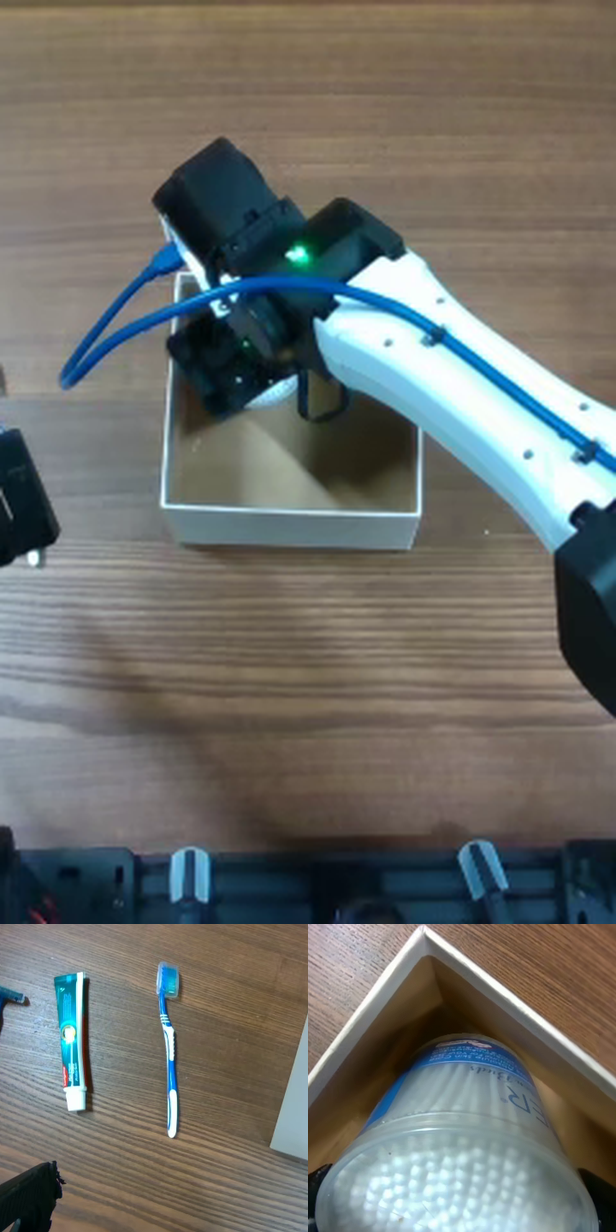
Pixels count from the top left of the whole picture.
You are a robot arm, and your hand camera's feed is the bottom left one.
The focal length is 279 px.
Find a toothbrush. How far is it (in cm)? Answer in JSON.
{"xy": [169, 1047], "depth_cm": 29.2}
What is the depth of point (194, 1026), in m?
0.309
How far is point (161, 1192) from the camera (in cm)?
28.5
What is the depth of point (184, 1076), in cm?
30.1
